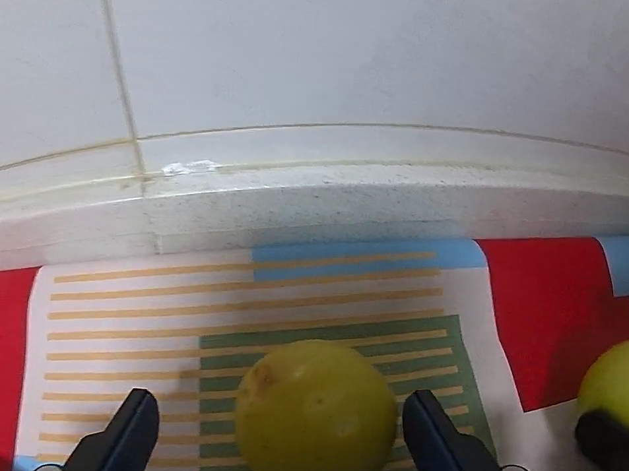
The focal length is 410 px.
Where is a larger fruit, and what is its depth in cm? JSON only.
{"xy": [315, 419], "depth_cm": 9.5}
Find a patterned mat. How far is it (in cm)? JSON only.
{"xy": [127, 342], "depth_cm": 15.2}
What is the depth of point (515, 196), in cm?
16.4
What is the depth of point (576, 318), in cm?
15.6
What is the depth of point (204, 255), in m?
0.17
